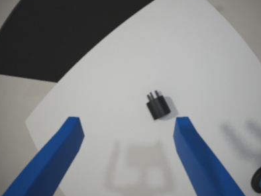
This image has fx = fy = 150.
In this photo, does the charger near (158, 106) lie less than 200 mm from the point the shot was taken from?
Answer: no
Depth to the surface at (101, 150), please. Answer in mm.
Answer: 432
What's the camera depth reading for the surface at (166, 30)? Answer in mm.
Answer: 382
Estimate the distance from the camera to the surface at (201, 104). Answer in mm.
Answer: 354
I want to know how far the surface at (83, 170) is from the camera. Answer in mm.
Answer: 452
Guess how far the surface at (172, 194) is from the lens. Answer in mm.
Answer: 368
